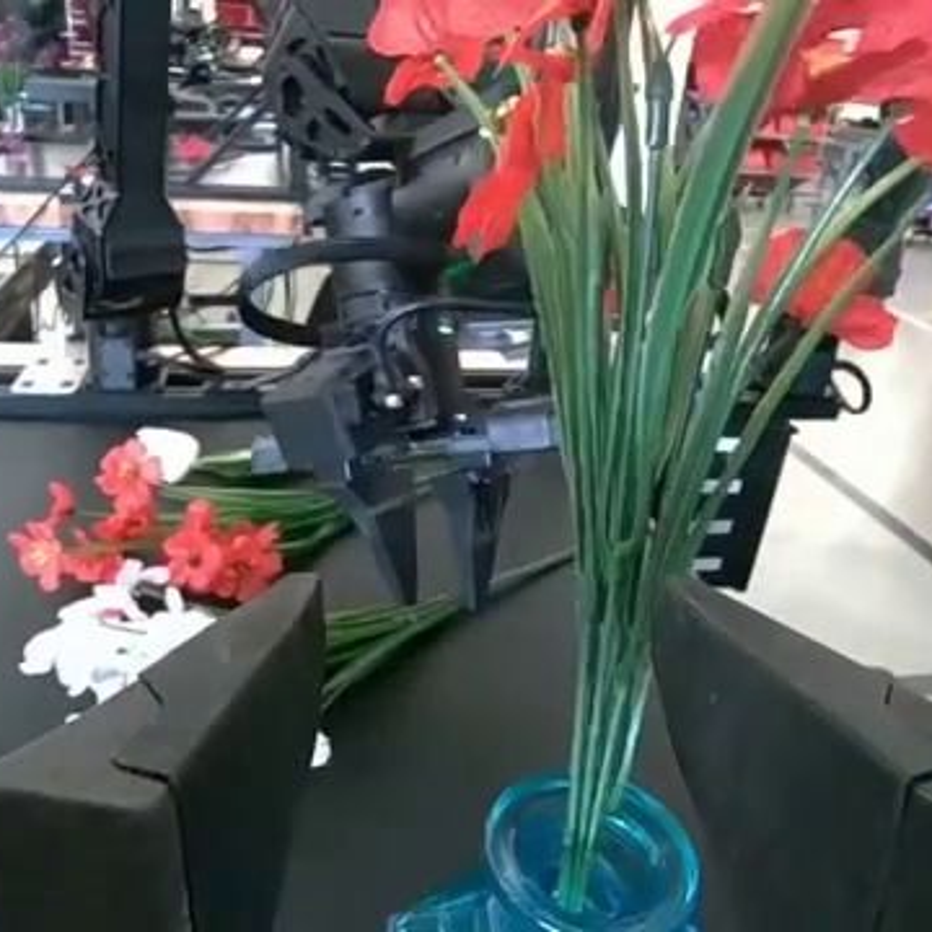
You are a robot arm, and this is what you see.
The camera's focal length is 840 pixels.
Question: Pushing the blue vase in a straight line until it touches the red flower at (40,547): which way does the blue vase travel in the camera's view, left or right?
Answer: left

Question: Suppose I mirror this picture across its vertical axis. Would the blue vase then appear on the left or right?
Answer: left

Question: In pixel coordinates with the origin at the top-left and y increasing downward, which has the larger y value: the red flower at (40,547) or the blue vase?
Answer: the blue vase

